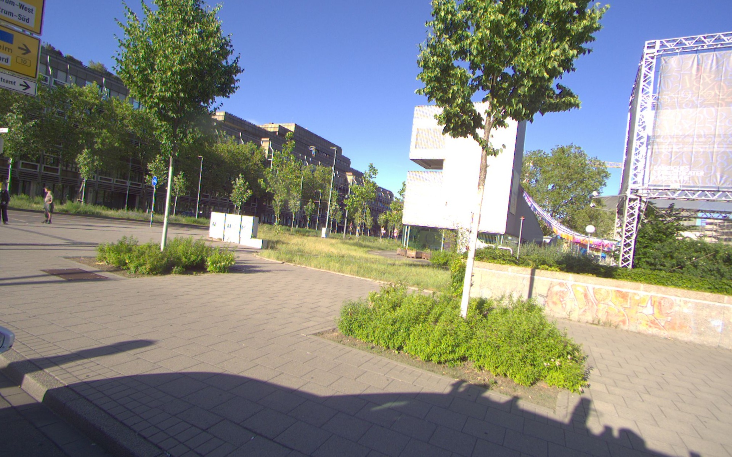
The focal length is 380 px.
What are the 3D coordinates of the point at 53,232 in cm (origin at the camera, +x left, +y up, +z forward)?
(1184, 23, 1420)

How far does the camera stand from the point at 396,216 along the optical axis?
46.6 m

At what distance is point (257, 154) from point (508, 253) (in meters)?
73.6

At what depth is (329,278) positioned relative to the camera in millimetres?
9829

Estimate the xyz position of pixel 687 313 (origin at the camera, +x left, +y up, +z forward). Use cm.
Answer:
(-593, -134, 697)

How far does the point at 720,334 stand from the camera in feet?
22.2

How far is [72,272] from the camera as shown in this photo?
704cm

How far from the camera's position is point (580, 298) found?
25.7 ft

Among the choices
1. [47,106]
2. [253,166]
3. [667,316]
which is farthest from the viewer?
[253,166]

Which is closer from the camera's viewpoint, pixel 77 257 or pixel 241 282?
pixel 241 282

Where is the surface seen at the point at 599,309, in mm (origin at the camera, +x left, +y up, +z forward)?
(-4728, -1389, 7684)

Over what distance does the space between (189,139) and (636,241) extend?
51.8ft

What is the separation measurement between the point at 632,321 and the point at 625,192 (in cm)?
928

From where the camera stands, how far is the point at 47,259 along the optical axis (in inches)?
319

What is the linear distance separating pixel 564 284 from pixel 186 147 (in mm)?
9225

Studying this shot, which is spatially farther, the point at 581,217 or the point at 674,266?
the point at 581,217

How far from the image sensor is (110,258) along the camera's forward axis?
800 centimetres

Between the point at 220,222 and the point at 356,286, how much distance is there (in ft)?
44.1

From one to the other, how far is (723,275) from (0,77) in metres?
21.0

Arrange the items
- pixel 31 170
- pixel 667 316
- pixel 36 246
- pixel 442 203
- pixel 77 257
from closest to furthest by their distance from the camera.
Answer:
pixel 667 316 < pixel 77 257 < pixel 36 246 < pixel 442 203 < pixel 31 170

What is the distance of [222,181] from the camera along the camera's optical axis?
230ft

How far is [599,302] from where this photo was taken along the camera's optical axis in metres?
7.68
